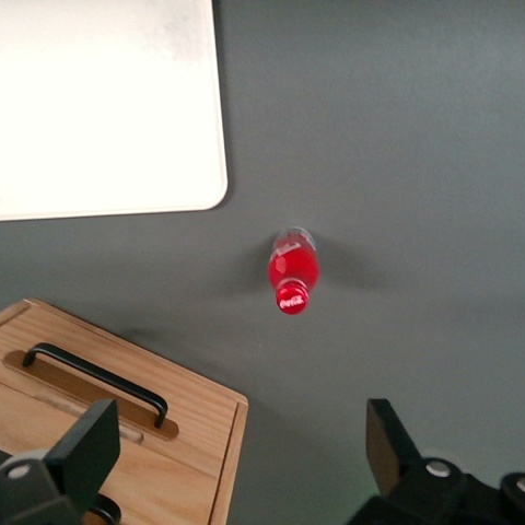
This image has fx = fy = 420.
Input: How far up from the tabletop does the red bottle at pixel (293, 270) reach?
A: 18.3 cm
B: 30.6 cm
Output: A
